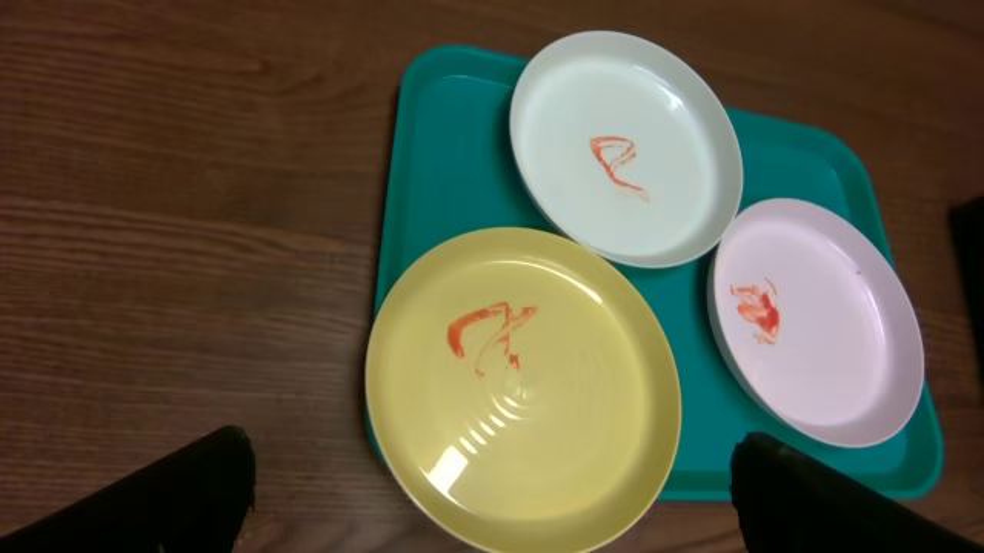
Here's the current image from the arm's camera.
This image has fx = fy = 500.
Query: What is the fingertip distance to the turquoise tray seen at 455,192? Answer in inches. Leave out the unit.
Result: 10.2
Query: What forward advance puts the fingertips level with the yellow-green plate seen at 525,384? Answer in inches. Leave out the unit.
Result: 6.5
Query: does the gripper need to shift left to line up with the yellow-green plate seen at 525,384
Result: No
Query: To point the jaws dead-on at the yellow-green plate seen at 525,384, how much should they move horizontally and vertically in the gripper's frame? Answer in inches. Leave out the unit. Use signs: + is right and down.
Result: (0.8, 4.5)
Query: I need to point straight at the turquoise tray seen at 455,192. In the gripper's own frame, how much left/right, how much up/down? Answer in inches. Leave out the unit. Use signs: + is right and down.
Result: (-1.0, 1.0)
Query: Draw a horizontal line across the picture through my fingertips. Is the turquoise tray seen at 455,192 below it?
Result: No
